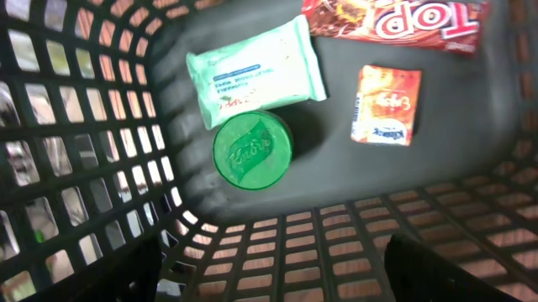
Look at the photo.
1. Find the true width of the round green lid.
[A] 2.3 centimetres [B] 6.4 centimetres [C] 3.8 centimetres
[B] 6.4 centimetres
